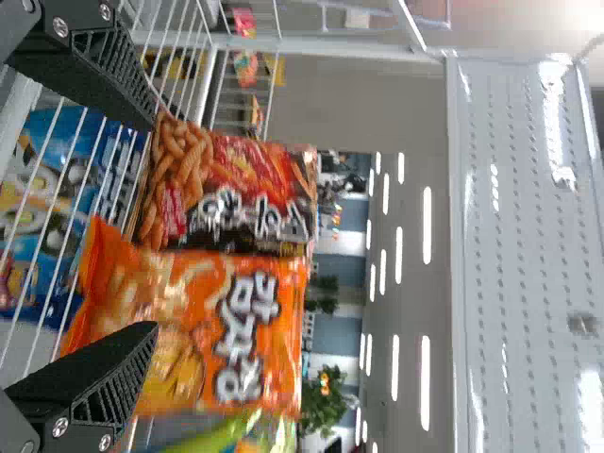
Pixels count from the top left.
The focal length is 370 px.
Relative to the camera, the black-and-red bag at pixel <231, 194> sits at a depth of 15.4 inches.
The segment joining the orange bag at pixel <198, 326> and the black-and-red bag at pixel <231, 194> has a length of 5.5 inches.
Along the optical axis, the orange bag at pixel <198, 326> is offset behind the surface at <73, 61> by 8.6 inches.
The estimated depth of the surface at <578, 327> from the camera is 16.1 inches.
